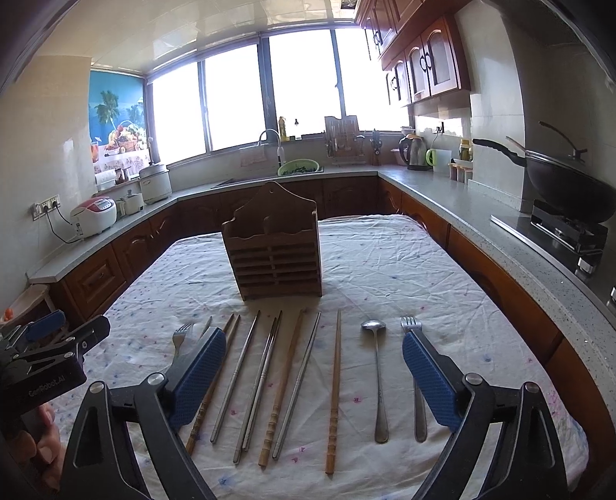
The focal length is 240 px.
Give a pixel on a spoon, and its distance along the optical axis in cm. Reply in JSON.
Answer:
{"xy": [377, 377], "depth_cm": 24.2}

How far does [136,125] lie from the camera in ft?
5.231

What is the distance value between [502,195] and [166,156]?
2.843 m

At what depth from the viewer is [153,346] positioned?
30.4 centimetres

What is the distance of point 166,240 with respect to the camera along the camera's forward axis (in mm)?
1393

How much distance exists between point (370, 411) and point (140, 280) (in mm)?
618

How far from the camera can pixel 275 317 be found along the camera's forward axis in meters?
0.359

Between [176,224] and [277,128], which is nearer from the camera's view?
[176,224]

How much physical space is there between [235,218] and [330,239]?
0.910 feet

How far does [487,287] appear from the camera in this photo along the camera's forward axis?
16.54 inches

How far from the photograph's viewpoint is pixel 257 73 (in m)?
1.680

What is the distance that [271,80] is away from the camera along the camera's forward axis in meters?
1.711

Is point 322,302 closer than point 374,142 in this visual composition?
Yes

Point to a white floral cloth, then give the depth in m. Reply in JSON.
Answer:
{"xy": [385, 269], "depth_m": 0.446}

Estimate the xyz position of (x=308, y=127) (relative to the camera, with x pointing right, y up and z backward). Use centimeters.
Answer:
(-3.7, 125.6, -192.1)

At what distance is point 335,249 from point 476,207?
0.490m

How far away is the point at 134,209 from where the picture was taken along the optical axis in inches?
50.33

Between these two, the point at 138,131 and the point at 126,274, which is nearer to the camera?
the point at 126,274

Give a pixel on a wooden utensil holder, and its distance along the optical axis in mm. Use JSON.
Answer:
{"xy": [273, 253], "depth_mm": 362}

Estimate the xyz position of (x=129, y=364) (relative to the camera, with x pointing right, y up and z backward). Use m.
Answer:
(-0.287, -0.157, -0.264)
